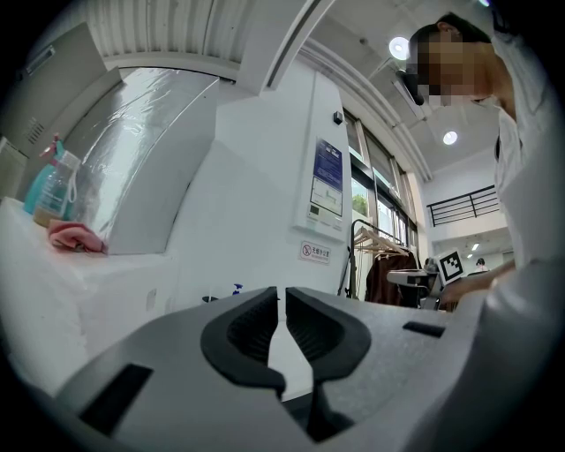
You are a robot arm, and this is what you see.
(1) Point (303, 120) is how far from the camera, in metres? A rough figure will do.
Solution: Around 1.05 m
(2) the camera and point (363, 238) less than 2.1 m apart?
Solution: Yes
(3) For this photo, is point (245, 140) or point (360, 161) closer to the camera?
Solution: Point (245, 140)
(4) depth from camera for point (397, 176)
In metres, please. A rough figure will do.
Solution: Around 3.08 m
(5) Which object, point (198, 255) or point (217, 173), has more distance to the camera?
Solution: Point (217, 173)
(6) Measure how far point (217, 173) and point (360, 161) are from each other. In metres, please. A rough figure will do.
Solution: Around 2.11 m
